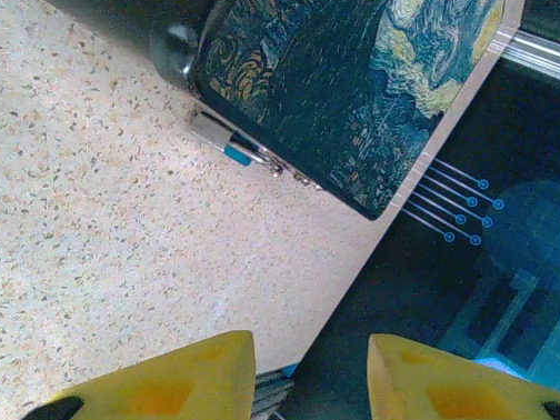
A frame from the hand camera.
Q1. In this picture, how far from the camera is the point at (411, 298)?
A1. 73.9 centimetres.

Q2. Report the depth value at the painted box @ (371, 52).
A2. 17.5 centimetres.

Q3. Distance of the point at (290, 66) from the lens?
A3. 13.7 centimetres.

